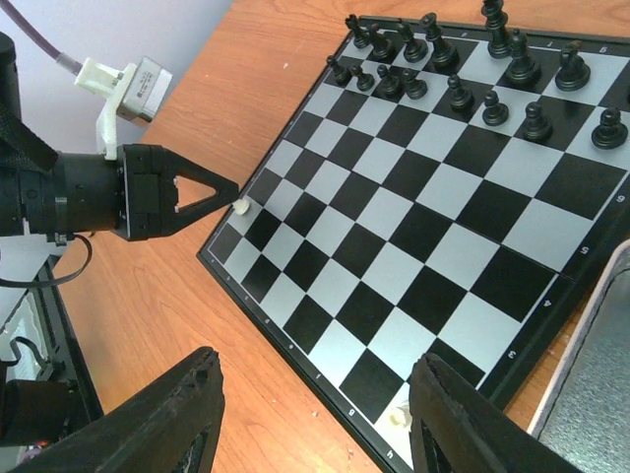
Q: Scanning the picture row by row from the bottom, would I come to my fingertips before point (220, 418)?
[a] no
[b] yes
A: a
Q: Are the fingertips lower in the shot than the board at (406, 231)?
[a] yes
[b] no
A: a
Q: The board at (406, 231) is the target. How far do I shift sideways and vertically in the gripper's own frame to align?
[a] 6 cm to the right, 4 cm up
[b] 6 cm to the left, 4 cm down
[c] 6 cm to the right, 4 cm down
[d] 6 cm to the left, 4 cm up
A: c
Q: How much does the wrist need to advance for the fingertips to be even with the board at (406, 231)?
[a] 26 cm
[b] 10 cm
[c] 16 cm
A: c
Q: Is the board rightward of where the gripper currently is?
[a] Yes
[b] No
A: a
